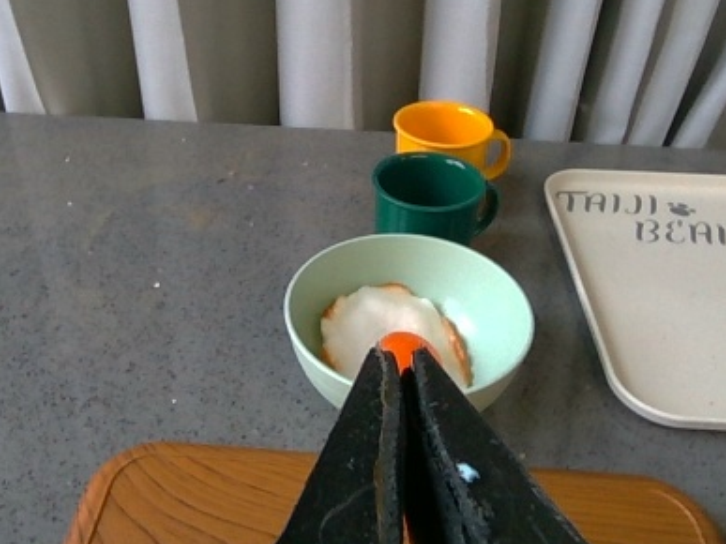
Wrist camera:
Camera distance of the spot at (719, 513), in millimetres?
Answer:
around 367 mm
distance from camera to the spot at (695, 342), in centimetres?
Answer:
around 46.1 cm
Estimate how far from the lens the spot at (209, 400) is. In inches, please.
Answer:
around 16.1 in
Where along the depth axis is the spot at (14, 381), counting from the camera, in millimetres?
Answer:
around 414 mm
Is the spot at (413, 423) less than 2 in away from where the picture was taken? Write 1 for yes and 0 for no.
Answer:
0
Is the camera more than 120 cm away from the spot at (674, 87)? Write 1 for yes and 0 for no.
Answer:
0
